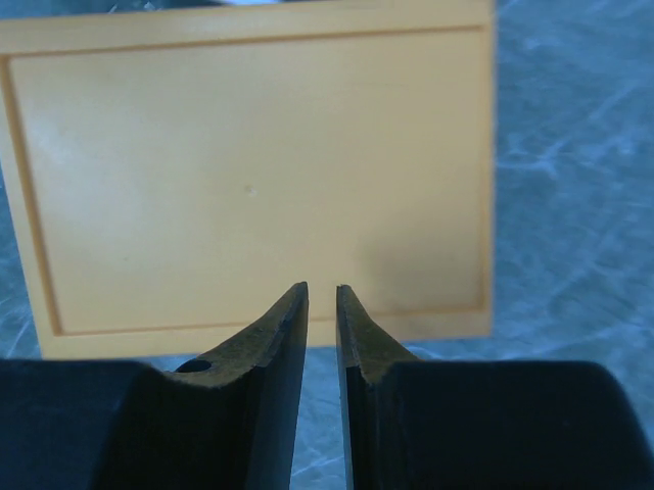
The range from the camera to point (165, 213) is 0.193 m.
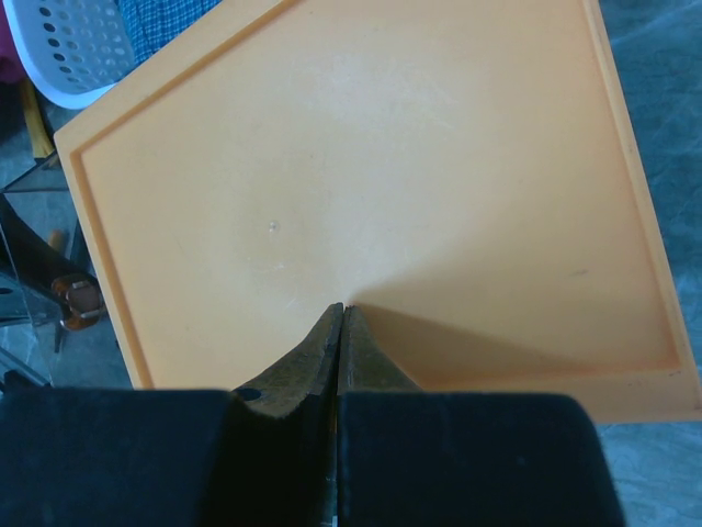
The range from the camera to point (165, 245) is 0.188 m.
